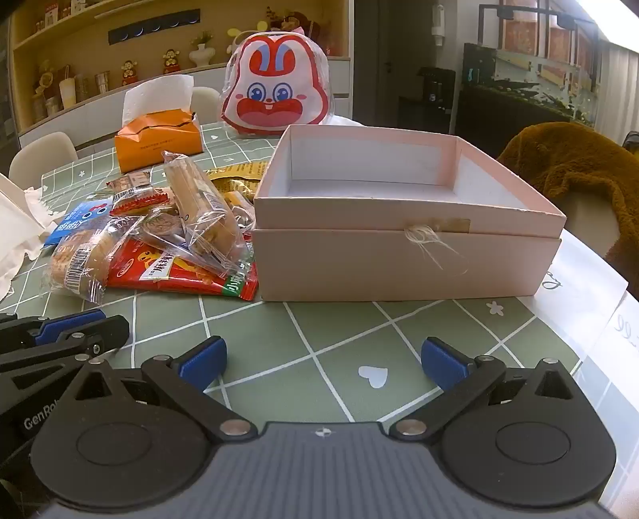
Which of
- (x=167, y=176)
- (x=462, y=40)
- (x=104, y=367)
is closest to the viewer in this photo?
(x=104, y=367)

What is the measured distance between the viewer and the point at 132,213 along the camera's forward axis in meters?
0.21

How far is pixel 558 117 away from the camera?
1.17 m

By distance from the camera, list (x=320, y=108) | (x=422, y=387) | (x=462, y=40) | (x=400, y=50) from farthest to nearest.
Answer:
(x=400, y=50) > (x=462, y=40) > (x=320, y=108) > (x=422, y=387)

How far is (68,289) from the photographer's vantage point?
15.5 cm

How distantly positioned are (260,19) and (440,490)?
5.653ft

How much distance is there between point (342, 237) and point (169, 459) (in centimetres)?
12.8

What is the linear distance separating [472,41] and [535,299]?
8.030 ft

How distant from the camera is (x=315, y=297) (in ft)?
0.58

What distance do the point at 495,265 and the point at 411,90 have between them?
265.0 centimetres

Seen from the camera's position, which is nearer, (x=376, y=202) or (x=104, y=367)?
(x=104, y=367)

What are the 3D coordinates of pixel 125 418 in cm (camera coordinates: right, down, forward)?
(-4.4, 3.3, 4.9)

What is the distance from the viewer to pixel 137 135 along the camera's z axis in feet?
1.27

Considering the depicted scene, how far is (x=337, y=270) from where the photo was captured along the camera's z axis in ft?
0.54

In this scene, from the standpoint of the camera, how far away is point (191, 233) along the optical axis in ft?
0.62

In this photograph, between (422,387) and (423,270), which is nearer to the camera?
(422,387)

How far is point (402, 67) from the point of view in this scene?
216.7cm

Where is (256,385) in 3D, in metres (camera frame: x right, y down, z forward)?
(-0.033, 0.057, 0.136)

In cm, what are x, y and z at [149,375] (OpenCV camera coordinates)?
(-4.7, 2.8, 6.7)

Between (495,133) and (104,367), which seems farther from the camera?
(495,133)

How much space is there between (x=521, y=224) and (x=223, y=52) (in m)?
1.56

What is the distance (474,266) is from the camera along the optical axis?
165 mm

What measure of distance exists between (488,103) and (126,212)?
2.21 meters
